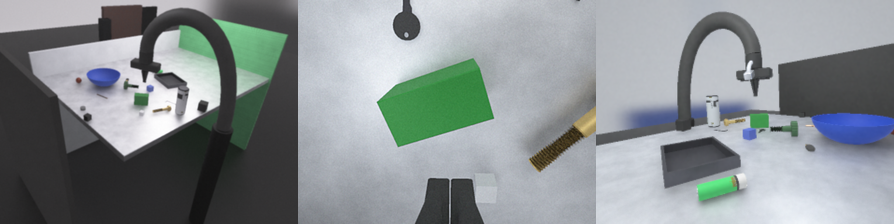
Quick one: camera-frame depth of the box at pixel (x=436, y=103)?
~5.7in
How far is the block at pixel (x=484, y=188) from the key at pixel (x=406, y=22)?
~6.4in
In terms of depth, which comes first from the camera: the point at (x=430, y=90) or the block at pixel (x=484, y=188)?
the point at (x=430, y=90)
